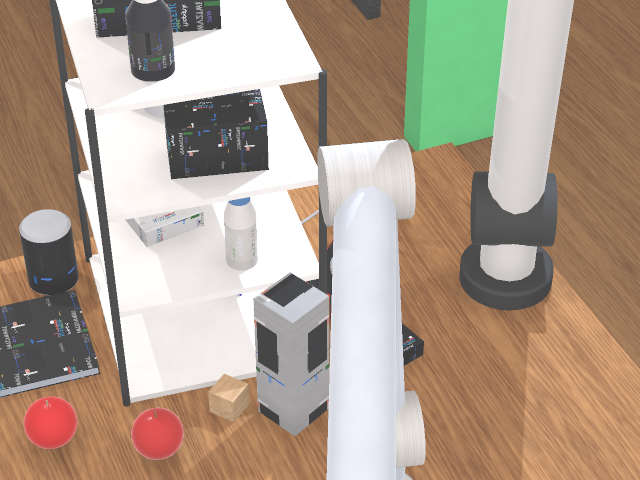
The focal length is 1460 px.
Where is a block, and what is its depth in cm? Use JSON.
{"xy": [229, 397], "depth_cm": 194.6}
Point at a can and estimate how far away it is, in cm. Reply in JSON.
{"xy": [49, 251], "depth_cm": 209.8}
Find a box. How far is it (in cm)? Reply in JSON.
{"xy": [217, 135], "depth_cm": 180.3}
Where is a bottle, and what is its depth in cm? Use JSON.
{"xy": [240, 234], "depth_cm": 190.4}
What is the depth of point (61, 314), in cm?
210.5
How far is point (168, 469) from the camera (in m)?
1.90
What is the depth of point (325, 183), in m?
1.61
